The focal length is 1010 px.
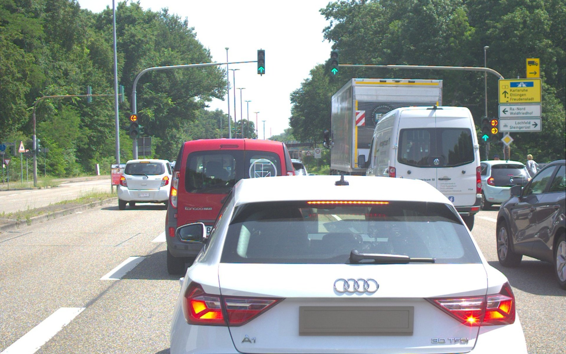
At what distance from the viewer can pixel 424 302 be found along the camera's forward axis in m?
4.48

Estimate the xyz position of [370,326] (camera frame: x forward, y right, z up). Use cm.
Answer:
(453, 40, -68)

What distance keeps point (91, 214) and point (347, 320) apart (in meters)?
23.2

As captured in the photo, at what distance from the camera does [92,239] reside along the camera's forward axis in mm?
19070

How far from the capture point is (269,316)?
14.9 ft

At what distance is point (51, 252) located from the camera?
643 inches

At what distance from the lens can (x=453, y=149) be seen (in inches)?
818

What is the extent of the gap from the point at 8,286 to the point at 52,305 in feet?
5.65

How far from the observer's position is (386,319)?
4.56 metres

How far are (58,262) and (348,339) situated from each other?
1095 cm

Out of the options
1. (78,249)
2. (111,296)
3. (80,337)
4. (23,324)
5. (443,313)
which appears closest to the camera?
(443,313)

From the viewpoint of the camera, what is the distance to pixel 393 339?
4.48 m

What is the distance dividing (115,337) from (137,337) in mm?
188

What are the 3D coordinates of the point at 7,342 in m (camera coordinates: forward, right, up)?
(8.34, -2.26, -1.39)

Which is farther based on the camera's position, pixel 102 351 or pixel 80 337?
pixel 80 337

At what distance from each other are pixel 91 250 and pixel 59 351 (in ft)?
29.1

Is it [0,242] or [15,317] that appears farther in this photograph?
[0,242]

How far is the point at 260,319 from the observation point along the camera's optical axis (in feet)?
14.7

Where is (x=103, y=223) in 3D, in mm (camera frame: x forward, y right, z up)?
(23721, -4165, -1159)

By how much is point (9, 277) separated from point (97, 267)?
1570mm

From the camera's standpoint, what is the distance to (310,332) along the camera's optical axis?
4446 millimetres

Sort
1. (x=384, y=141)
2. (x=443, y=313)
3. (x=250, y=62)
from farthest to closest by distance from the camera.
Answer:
1. (x=250, y=62)
2. (x=384, y=141)
3. (x=443, y=313)

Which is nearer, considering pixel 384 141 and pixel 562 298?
pixel 562 298
